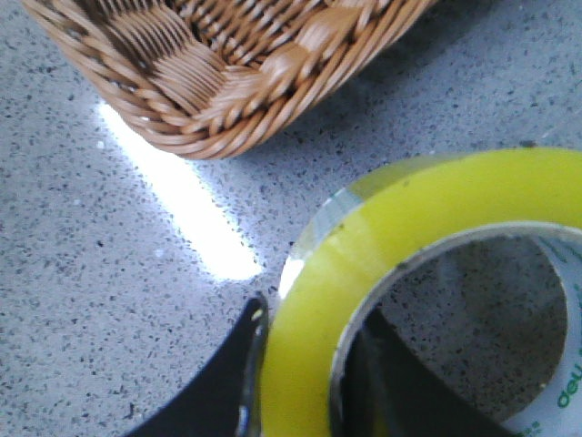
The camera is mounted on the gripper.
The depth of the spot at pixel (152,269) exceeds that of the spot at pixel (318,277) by 11.8 cm.
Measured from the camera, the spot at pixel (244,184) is 20.4 cm away.
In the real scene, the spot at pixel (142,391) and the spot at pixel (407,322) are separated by 12.3 cm, point to point.
